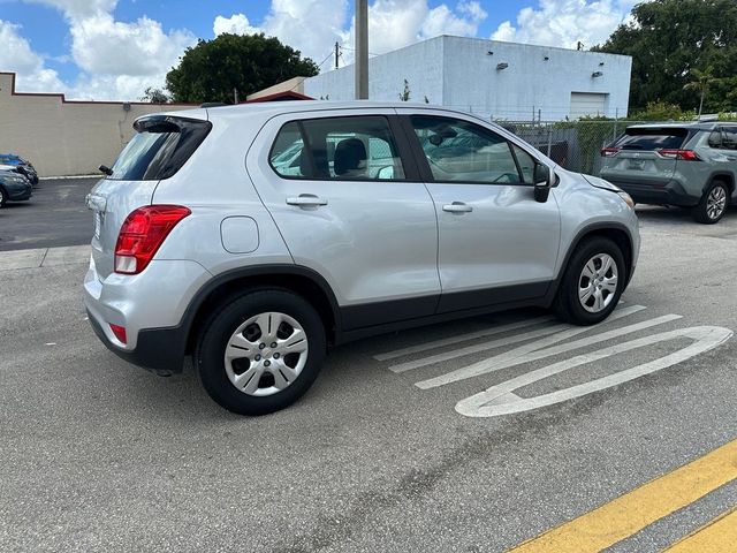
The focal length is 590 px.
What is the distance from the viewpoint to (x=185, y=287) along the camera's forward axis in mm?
3105

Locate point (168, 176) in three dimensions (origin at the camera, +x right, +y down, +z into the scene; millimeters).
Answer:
(-1080, -539, 3193)

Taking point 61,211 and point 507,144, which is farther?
point 61,211

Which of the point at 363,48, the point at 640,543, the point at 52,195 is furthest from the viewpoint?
the point at 52,195

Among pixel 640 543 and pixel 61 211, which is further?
pixel 61 211

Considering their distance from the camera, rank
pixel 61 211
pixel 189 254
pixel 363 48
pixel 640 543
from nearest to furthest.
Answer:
pixel 640 543 < pixel 189 254 < pixel 363 48 < pixel 61 211

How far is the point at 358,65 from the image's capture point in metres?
11.3

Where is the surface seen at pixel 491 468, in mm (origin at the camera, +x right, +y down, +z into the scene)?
(604, 945, 2910)

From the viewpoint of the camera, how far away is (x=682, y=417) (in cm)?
335

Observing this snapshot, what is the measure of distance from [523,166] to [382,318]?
1601 mm

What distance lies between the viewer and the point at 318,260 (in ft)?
11.2

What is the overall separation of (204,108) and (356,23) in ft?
27.0

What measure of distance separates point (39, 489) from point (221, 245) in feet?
4.73

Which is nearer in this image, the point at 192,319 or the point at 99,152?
the point at 192,319

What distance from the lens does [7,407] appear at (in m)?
3.65

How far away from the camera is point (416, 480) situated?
2.82 metres

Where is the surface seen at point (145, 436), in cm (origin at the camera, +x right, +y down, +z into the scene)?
(-124, 88, 328)

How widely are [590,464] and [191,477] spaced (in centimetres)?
196

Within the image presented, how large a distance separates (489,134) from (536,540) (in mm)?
2814

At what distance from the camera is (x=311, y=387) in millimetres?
3836

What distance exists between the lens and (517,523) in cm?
250

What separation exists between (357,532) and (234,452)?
0.93m

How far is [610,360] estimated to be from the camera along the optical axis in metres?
4.23
